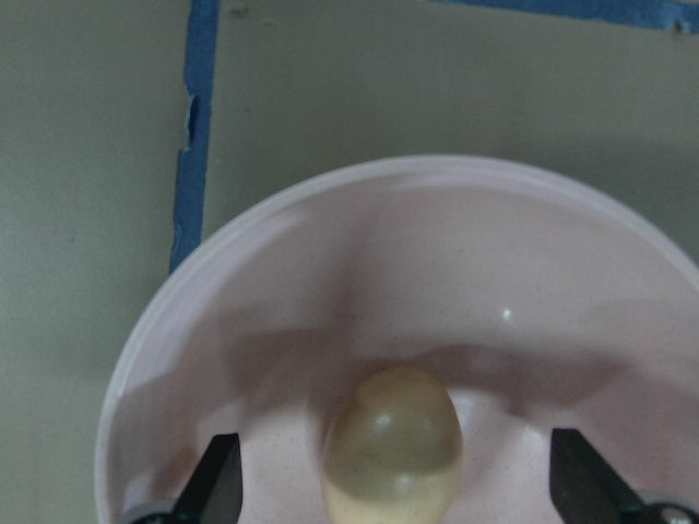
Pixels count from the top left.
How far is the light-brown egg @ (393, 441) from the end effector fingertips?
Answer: 1.5 cm
